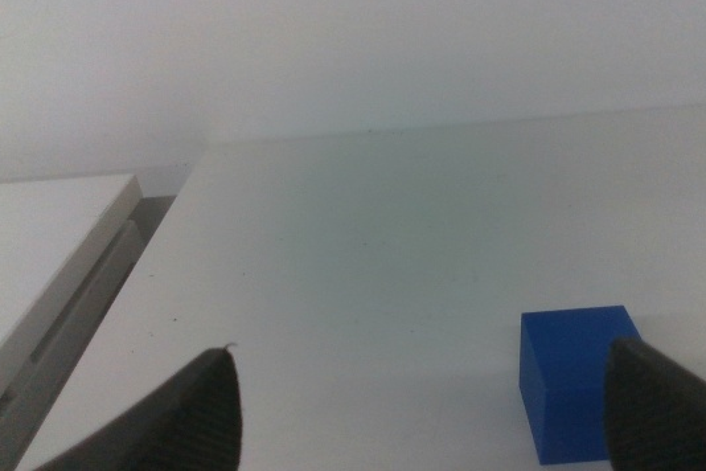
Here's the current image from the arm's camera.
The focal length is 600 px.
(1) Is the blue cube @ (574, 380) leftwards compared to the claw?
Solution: no
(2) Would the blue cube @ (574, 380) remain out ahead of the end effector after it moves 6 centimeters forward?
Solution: yes
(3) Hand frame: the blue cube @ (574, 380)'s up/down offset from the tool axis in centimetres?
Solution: down 8.3
